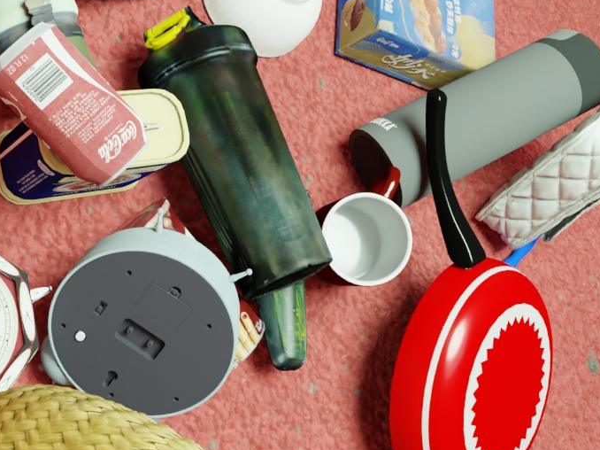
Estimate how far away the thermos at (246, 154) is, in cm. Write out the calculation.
Opposite edges: (174, 14), (303, 280)
Physical size across the line of sight ≈ 22.4 cm
Apparent size = √((303 - 174)² + (280 - 14)²) = 296 px
Focal length ≈ 810 px
Depth = focal length × physical size / apparent size = 810 × 22.4 / 296 = 61.3 cm
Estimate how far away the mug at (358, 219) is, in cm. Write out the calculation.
Opposite edges: (387, 167), (386, 282)
Physical size across the line of sight ≈ 9.5 cm
Apparent size = √((387 - 386)² + (282 - 167)²) = 115 px
Depth = focal length × physical size / apparent size = 810 × 9.5 / 115 = 66.9 cm
